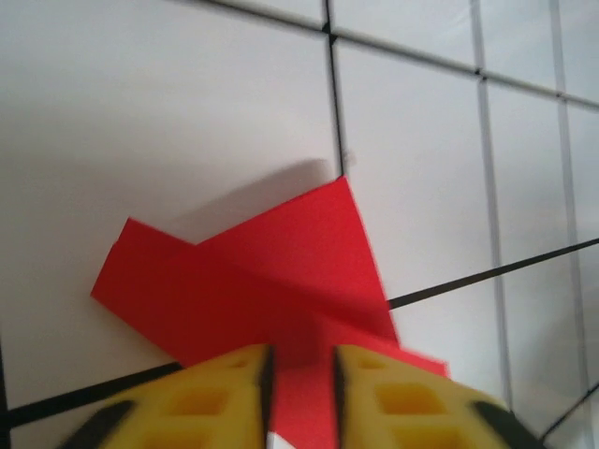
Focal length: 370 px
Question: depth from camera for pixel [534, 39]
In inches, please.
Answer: about 8.8 in

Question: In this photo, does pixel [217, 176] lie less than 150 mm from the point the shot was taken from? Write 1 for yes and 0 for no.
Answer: 1

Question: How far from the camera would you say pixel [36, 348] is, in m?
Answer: about 0.079 m

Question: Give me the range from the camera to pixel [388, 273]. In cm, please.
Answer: about 14.2 cm

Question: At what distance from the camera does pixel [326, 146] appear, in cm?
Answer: about 12.6 cm

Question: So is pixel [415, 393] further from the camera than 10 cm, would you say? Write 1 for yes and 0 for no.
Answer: 0

